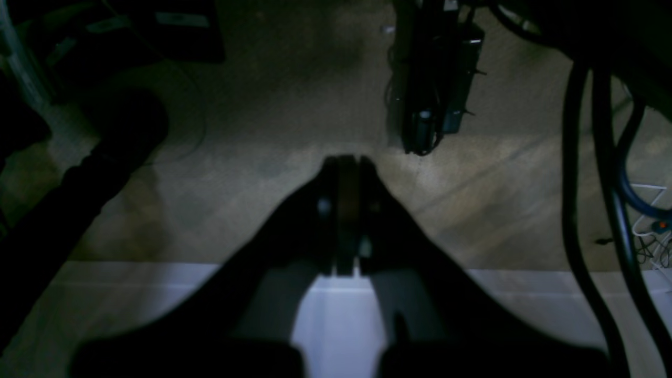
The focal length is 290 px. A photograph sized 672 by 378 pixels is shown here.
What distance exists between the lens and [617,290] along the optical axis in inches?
39.76

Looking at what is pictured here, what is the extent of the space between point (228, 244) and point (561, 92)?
1044 mm

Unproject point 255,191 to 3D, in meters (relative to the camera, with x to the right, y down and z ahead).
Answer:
(-0.247, 0.000, 0.822)

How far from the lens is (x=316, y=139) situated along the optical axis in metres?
0.70

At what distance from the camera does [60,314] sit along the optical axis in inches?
36.22

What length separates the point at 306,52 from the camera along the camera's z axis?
562mm

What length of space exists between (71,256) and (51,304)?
20.0cm

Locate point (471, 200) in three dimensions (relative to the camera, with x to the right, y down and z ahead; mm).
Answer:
(379, 26, 832)

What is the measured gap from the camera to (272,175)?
0.78m

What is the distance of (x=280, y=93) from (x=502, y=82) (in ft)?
1.56

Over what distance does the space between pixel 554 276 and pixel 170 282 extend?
1396 millimetres

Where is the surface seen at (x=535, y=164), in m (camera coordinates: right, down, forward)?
(0.506, -0.073, 0.740)

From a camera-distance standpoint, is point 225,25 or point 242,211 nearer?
point 225,25

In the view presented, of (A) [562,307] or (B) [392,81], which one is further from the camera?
(A) [562,307]

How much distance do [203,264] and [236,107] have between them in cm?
68.9

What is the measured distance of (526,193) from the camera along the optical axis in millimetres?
811

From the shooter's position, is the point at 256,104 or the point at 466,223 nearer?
the point at 256,104

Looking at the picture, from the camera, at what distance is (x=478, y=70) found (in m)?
0.58

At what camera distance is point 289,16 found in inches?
20.41

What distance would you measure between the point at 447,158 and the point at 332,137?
30.0 centimetres

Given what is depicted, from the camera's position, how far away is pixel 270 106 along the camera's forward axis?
2.104 ft
